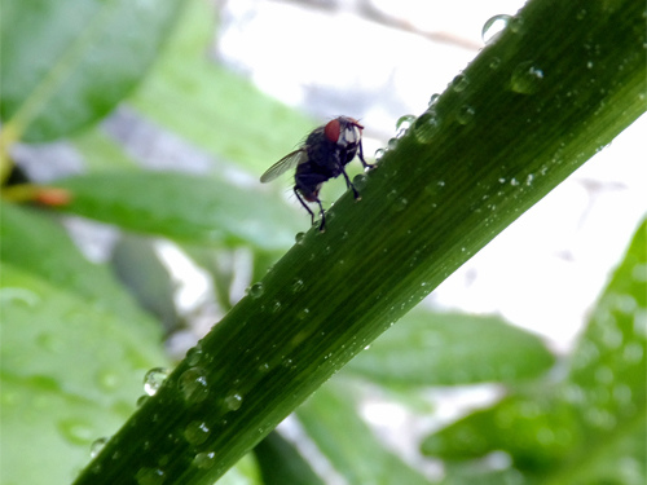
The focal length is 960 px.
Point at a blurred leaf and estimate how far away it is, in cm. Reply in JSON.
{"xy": [183, 208], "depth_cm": 26.2}
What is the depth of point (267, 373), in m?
0.111
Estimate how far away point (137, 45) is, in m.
0.279
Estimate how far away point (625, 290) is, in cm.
35.4
